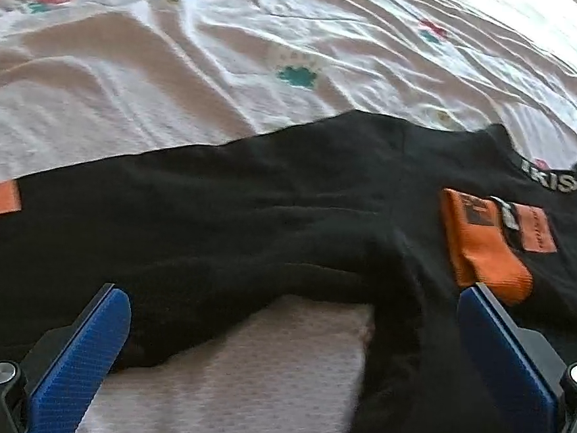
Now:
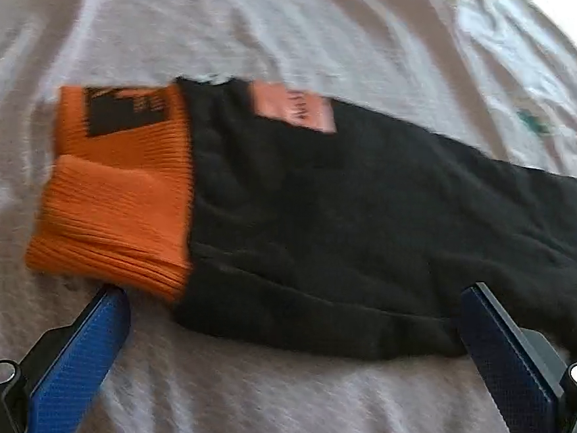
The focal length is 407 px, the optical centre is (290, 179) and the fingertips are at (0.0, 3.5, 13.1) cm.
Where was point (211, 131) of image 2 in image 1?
out of view
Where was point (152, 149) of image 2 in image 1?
out of view
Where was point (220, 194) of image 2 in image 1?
out of view
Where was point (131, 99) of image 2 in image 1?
out of view
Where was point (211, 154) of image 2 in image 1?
out of view
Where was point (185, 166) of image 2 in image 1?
out of view
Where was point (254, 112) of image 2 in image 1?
out of view
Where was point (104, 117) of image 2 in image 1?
out of view
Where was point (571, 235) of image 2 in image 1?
[342, 179]
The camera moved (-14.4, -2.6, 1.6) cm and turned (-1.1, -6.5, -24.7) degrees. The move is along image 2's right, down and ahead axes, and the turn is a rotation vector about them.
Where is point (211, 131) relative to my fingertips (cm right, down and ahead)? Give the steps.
Same point in image 1: out of view, so can't triangulate
Depth ≈ 15.5 cm
Right of the camera = (x − centre x) × depth ÷ focal length = (211 − 290) × 15.5 ÷ 407 = -3.0 cm
Down from the camera = (y − centre y) × depth ÷ focal length = (131 − 179) × 15.5 ÷ 407 = -1.8 cm
Offset = (right, down, depth) − fingertips = (-3.0, -1.8, 15.5) − (0.0, 3.5, 13.1) = (-3.0, -5.3, 2.4) cm
Is that point where the fingertips would close? no
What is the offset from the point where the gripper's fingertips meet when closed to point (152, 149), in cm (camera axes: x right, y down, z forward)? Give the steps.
Same point in image 1: out of view, so can't triangulate
Depth ≈ 13.9 cm
Right of the camera ≈ -4.9 cm
Down from the camera ≈ -1.1 cm
Offset = (right, down, depth) − fingertips = (-4.9, -1.1, 13.9) − (0.0, 3.5, 13.1) = (-4.9, -4.6, 0.8) cm
Is that point where the fingertips would close? no
